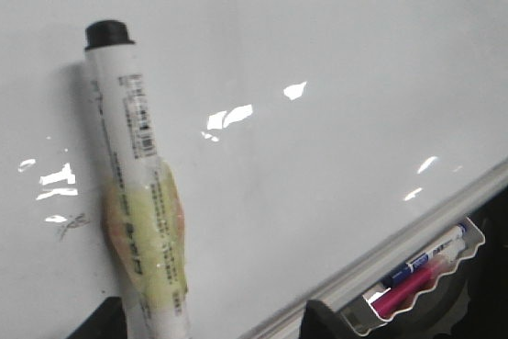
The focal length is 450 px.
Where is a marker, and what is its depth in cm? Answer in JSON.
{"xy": [144, 211], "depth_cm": 14.5}
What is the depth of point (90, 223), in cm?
16.1
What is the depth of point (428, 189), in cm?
28.3
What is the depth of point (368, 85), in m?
0.237
